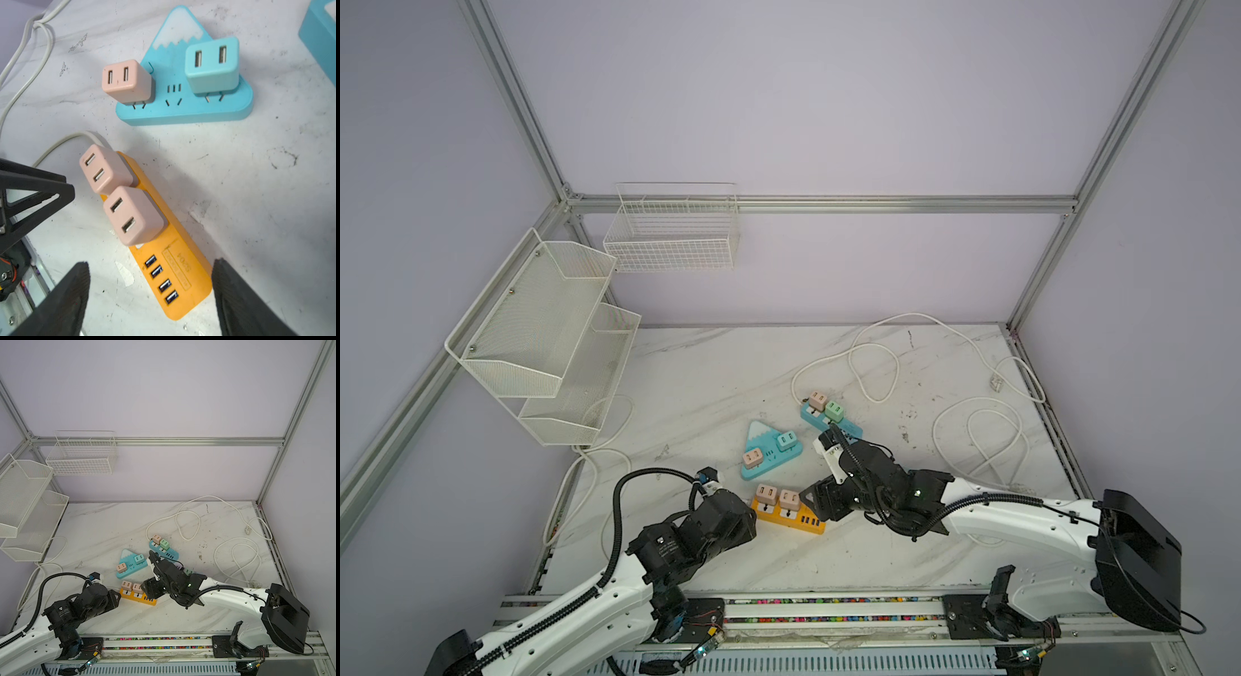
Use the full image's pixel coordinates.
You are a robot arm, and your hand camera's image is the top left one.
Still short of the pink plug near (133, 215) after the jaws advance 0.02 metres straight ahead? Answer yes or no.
yes
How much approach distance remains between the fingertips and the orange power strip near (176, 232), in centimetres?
6.5 centimetres
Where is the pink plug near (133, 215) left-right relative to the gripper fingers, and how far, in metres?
left: 0.010 metres
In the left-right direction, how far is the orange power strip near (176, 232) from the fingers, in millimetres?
right: 27 millimetres
